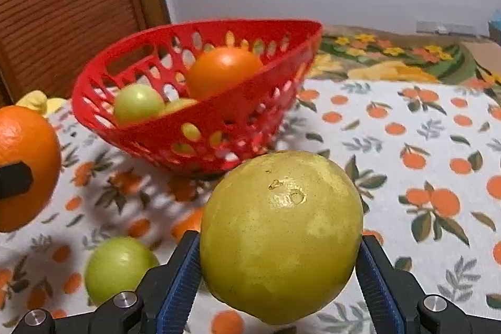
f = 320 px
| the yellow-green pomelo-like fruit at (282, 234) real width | 0.05 m |
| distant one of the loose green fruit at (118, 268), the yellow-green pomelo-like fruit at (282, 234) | The loose green fruit |
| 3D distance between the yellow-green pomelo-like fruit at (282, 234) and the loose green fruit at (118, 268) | 0.12 m |
